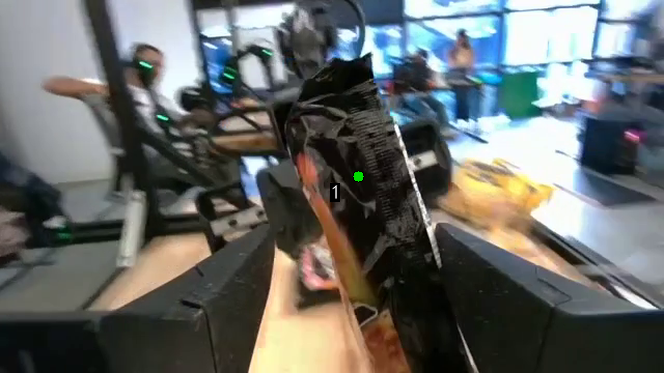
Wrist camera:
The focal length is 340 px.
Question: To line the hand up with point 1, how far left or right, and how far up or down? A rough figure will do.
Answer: The move is 1 millimetre to the left and 19 millimetres up.

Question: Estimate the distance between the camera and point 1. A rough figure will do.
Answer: Approximately 113 millimetres.

